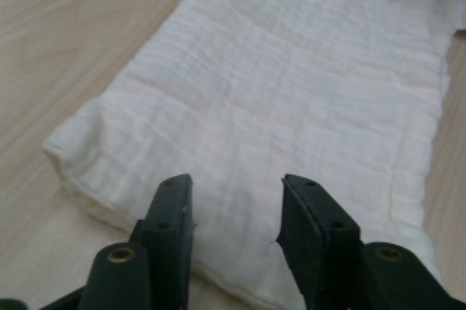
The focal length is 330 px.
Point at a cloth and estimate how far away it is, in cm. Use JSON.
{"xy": [278, 98], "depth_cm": 15.6}
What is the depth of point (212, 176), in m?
0.127
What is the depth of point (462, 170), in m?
0.162
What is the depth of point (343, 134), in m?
0.156
